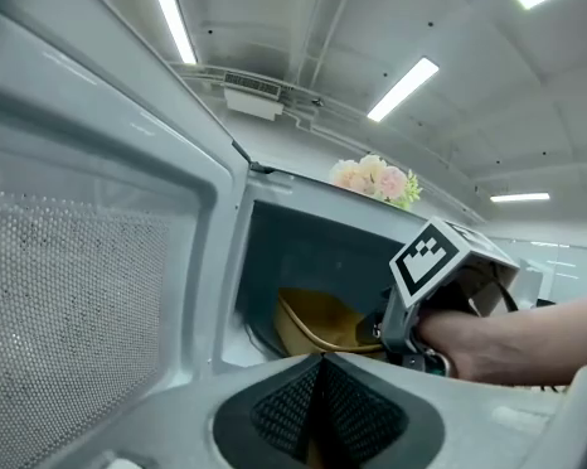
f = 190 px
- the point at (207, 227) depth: 13.7 centimeters
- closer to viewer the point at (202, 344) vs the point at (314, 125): the point at (202, 344)
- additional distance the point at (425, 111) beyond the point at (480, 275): 246.4 centimeters
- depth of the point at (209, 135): 11.1 centimeters
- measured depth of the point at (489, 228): 339.1 centimeters
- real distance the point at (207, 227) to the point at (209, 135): 6.2 centimeters
